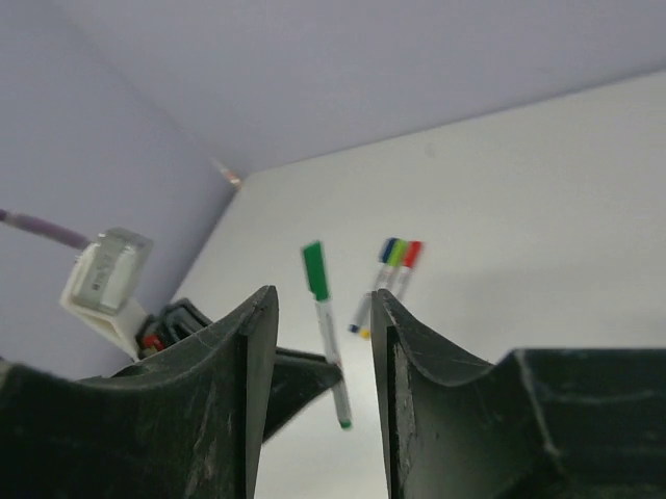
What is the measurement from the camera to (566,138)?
0.51m

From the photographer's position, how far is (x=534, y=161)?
51.5 cm

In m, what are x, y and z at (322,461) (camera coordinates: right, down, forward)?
(-0.020, 0.223, 0.423)

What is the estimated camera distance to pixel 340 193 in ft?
2.31

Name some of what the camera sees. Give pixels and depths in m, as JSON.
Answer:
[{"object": "held pen", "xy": [331, 343], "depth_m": 0.294}]

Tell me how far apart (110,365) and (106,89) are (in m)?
0.52

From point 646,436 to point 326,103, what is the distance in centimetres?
72.2

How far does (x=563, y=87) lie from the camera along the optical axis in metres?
0.54

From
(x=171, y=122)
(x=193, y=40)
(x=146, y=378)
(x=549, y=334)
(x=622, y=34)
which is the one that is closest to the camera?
(x=146, y=378)

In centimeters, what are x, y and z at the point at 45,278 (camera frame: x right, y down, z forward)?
(-49.5, 5.3, 67.7)

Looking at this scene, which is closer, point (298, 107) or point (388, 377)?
point (388, 377)

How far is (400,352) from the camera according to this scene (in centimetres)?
8.5

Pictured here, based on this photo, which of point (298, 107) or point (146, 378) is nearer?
point (146, 378)

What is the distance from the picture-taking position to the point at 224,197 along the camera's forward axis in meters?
0.97

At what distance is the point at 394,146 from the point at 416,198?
0.494 ft

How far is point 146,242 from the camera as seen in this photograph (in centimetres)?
23.9

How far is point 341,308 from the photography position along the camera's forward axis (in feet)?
1.78

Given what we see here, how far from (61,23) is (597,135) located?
34.37 inches
